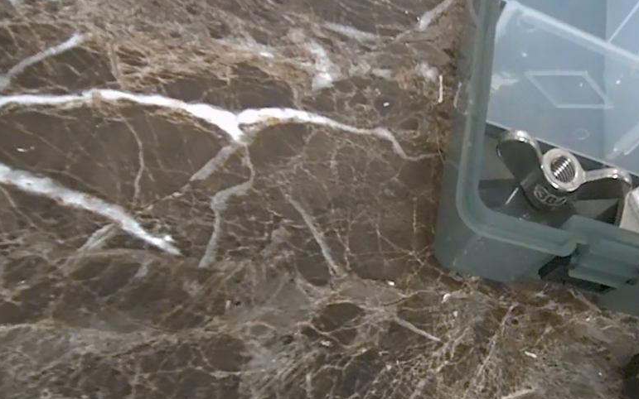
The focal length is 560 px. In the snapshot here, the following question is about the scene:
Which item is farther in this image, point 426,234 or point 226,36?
point 226,36

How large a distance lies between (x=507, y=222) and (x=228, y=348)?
92 millimetres

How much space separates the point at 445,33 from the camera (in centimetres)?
24.5

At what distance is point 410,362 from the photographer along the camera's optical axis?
0.184 m

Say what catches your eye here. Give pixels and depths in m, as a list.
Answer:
- table (39, 303): 0.184 m
- box (465, 131): 0.170 m

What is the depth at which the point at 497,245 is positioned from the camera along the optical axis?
0.532 feet

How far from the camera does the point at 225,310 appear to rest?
18.7 centimetres

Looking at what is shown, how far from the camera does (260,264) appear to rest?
0.194 metres

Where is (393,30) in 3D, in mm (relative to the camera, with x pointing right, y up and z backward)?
(32, 64, -242)

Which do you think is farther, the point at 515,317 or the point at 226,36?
the point at 226,36

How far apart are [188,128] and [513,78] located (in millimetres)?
112

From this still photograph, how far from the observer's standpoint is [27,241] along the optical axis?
0.191m

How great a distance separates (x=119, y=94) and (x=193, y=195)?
0.130 feet

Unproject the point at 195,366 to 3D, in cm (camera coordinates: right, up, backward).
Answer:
(-3.5, -4.7, -17.9)

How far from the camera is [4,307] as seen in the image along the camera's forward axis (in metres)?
0.182

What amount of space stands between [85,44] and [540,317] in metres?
0.178

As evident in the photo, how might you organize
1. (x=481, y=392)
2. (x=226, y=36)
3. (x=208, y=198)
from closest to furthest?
(x=481, y=392) < (x=208, y=198) < (x=226, y=36)

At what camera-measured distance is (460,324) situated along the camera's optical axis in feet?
0.629
